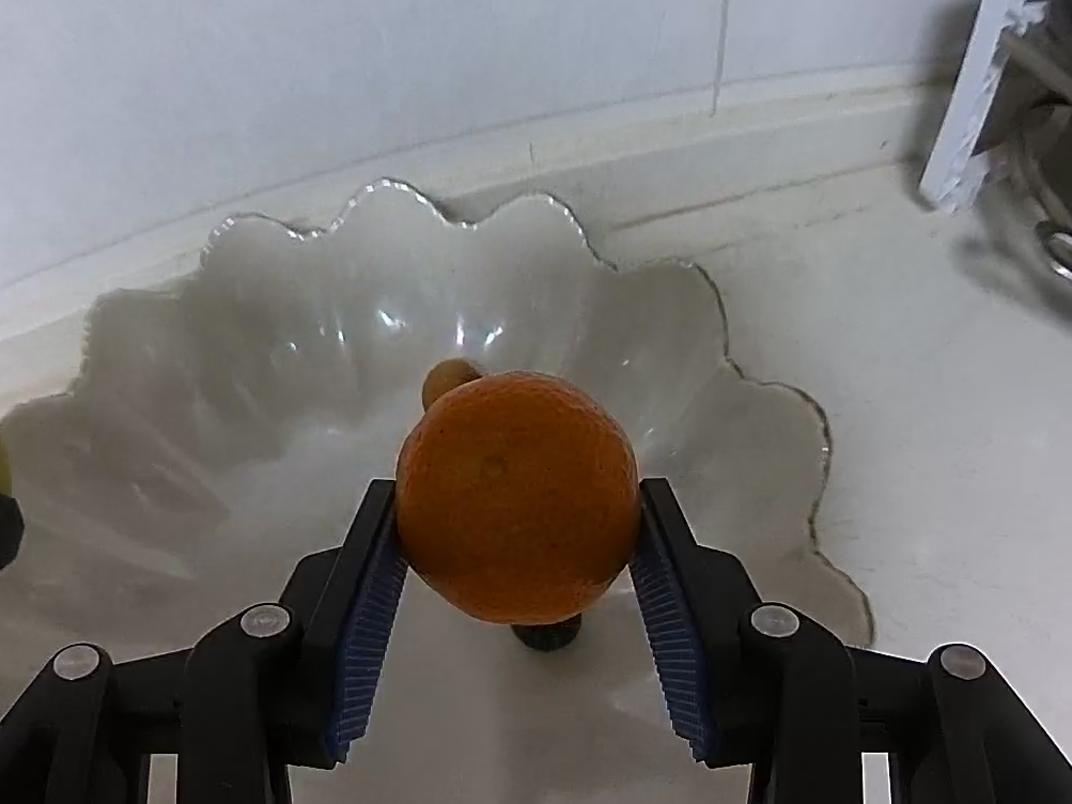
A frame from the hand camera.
**Is the width of the orange at (516,478) above 9 centimetres? Return JSON.**
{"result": false}

**Where along the depth axis is the orange at (516,478), counting from the camera (cm)? Return JSON.**
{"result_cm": 10.0}

